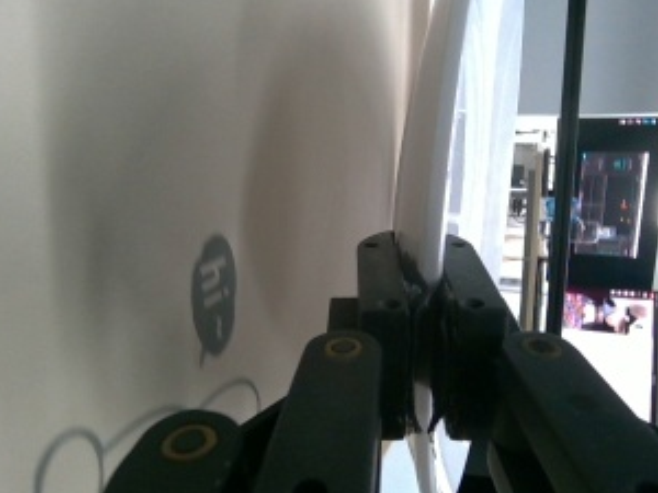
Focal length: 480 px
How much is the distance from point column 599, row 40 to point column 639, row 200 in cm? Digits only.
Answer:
46
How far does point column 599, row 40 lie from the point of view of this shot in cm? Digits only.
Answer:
120
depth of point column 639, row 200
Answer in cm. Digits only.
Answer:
129
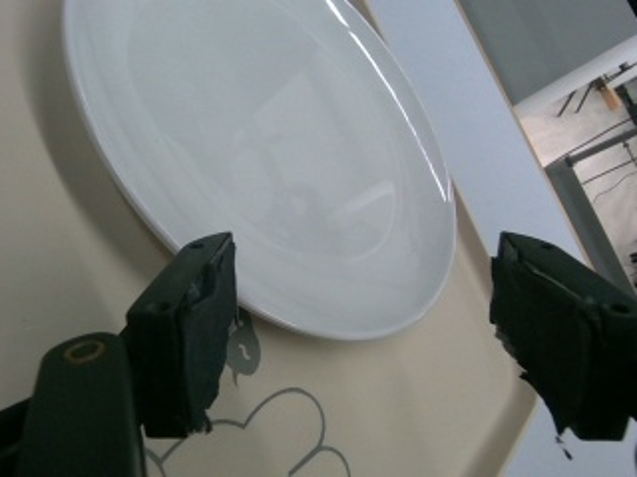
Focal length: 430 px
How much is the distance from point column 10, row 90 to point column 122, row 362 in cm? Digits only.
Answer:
11
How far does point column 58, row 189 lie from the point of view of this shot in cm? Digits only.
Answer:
13
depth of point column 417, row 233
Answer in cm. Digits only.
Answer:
23
